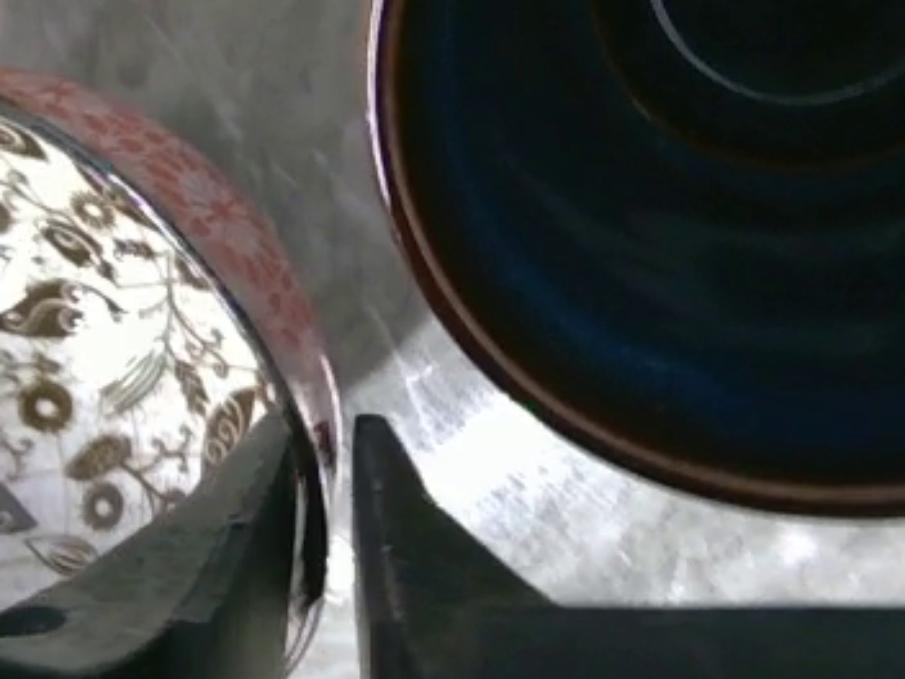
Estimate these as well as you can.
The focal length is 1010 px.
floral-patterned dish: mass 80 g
Tell me how far into the scene the dark-blue cup at x=780, y=88 sits, measured from the camera.
12.8 centimetres
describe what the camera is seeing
Dark gripper fingers are closed around the rim of a round dish with a floral pattern, next to a dark blue, brown-rimmed round dish on a grey, scratched surface.
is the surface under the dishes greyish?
Yes, it's grey.
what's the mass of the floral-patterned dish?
80 g
